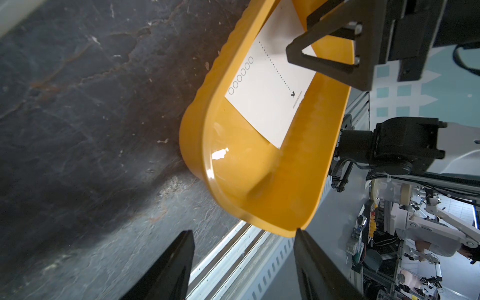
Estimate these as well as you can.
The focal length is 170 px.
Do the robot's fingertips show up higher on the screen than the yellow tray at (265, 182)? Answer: no
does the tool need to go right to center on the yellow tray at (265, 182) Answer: yes
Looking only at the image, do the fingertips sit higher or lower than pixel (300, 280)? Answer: higher
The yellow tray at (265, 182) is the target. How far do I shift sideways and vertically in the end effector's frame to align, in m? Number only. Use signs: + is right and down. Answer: (0.029, 0.043)
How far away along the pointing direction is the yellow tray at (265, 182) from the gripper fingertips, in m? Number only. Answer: 0.102
